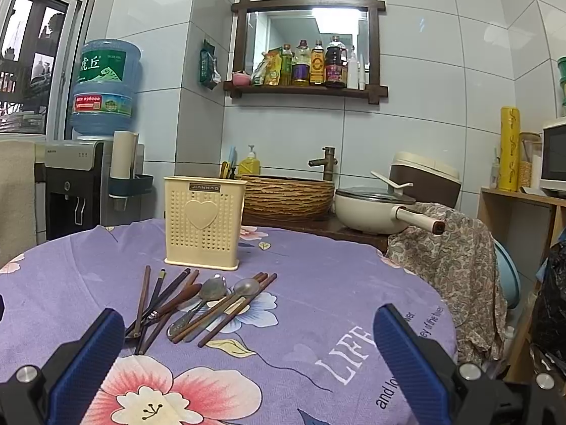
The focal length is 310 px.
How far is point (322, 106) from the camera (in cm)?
133.4
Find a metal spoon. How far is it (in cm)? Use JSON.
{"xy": [215, 287], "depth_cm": 42.1}
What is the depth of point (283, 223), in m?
1.025
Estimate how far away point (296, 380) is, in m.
0.242
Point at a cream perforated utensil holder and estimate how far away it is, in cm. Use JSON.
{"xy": [204, 207], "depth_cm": 52.0}
